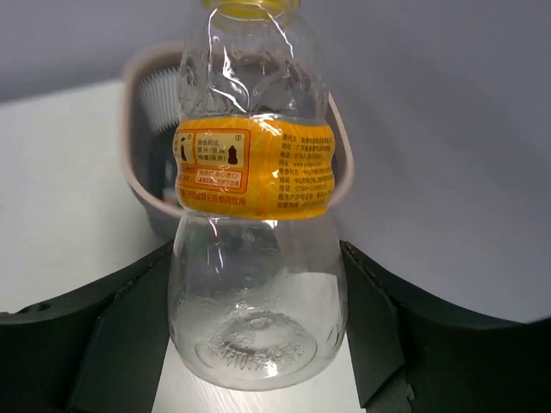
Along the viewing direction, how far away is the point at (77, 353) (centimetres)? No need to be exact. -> around 7 centimetres
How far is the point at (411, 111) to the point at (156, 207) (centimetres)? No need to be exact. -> around 35 centimetres
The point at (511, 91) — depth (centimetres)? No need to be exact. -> around 35 centimetres
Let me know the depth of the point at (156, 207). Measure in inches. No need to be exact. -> around 13 inches
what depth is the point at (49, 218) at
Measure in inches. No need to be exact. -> around 23 inches
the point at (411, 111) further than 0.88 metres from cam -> no
